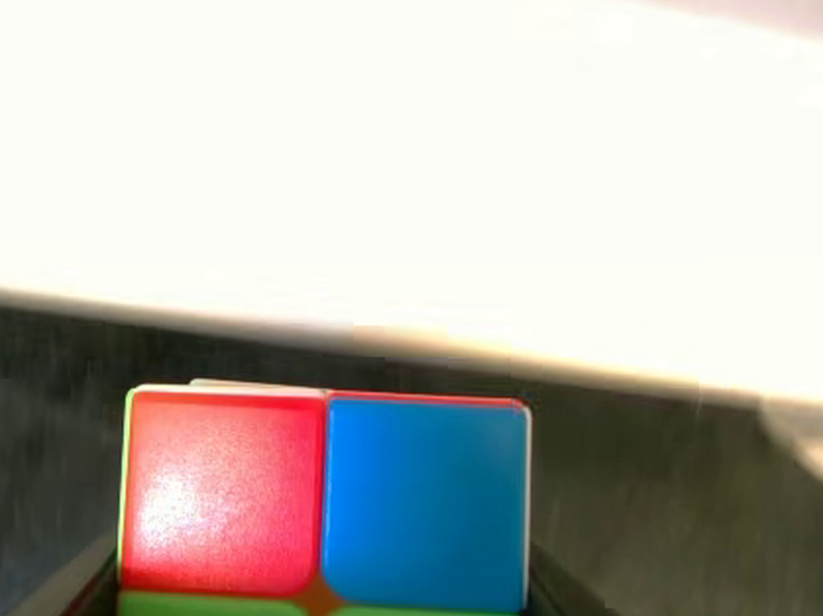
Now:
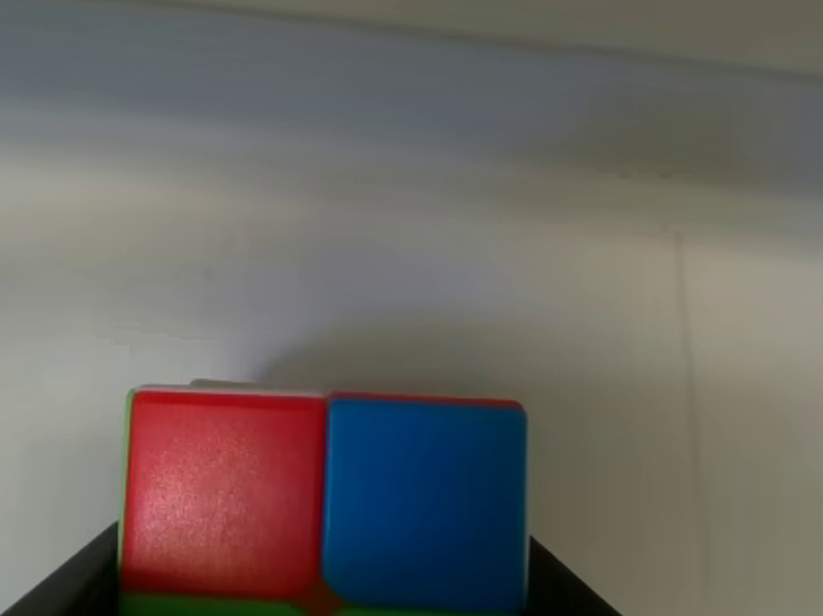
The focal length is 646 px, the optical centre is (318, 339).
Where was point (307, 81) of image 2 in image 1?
out of view
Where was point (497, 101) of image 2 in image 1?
out of view
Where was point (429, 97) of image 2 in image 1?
out of view
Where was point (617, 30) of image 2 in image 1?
out of view
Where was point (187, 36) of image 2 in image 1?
out of view
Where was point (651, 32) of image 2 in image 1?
out of view
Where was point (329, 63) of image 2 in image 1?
out of view
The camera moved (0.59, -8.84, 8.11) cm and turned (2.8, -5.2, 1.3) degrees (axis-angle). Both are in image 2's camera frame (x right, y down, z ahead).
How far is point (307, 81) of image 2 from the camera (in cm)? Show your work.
Match in image 1: out of view, so can't triangulate
Depth ≈ 18.1 cm
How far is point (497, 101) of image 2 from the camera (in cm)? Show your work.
Match in image 1: out of view, so can't triangulate
Depth ≈ 18.2 cm
